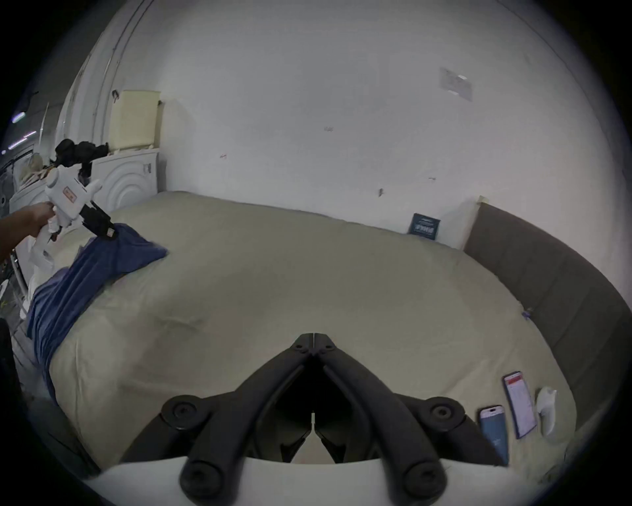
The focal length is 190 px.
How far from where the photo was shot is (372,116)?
0.775 m

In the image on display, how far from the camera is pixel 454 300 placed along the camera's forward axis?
1.408 feet

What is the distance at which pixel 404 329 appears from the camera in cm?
33.4

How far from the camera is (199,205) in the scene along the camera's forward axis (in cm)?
85.0

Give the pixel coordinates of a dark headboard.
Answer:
(547, 273)

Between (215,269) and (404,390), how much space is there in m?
0.455

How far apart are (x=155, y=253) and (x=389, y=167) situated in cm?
106.2

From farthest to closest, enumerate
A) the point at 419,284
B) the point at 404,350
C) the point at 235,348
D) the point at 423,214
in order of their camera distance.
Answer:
1. the point at 423,214
2. the point at 419,284
3. the point at 404,350
4. the point at 235,348

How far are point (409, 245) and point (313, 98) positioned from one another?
90.1cm

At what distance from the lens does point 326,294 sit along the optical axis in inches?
15.88

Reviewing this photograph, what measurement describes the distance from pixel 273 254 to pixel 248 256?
0.233ft

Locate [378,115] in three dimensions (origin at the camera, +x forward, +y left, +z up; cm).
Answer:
(76.7, -32.3, 71.4)

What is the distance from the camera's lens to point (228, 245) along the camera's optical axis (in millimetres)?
520

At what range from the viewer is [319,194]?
39.59 inches

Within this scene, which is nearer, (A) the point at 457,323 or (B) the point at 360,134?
(A) the point at 457,323

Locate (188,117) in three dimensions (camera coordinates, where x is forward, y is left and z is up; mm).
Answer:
(888, 905, 965)

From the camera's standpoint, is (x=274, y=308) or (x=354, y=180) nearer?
(x=274, y=308)

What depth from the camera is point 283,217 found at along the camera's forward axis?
0.846 m
